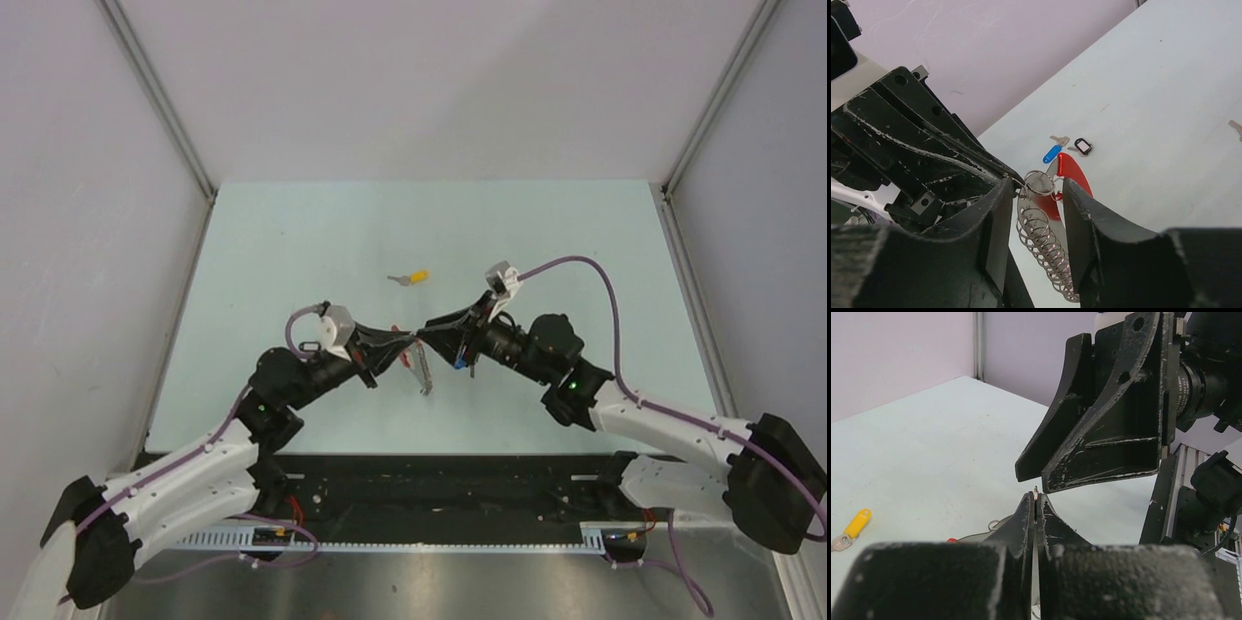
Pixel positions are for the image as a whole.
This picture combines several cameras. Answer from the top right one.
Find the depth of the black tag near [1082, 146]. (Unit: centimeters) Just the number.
48
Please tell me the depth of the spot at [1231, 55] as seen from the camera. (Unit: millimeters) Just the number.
447
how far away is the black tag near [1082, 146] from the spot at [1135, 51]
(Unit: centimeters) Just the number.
29
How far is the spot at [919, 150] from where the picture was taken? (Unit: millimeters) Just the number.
166
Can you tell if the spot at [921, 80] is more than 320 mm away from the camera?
no
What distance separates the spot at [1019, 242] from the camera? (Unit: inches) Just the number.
17
